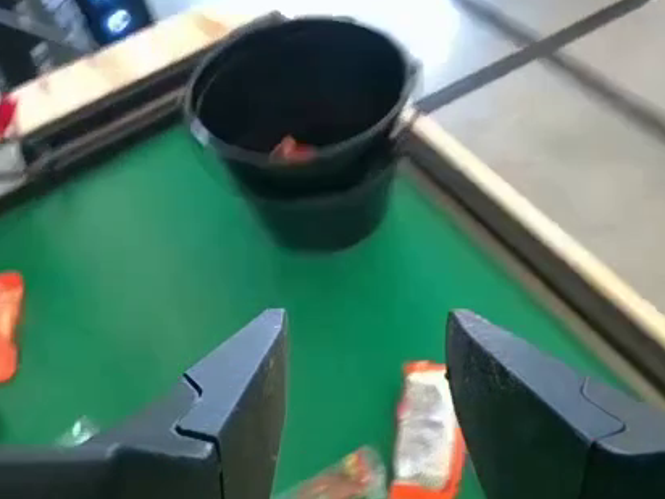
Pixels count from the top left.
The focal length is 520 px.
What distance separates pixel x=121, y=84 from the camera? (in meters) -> 0.546 meters
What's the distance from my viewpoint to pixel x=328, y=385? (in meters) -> 0.337 meters
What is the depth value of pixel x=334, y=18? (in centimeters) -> 37.0 centimeters
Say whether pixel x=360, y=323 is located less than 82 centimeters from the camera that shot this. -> yes
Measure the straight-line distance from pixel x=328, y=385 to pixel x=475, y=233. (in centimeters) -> 15.6 centimeters
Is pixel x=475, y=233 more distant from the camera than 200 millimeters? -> yes
